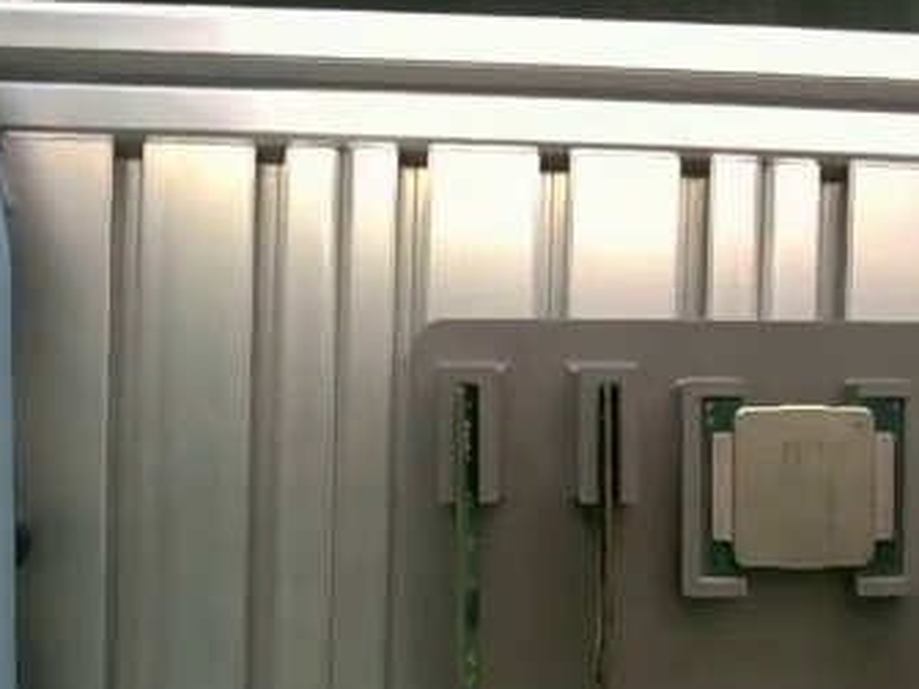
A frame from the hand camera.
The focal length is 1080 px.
(1) Let me know the depth of the square silver processor chip at (802, 457). Roughly is fine. Don't use digits.
Solution: Eleven inches.
(2) the square silver processor chip at (802, 457) broader than 0.9 inches
Write 1 for yes and 0 for no.
Solution: 1
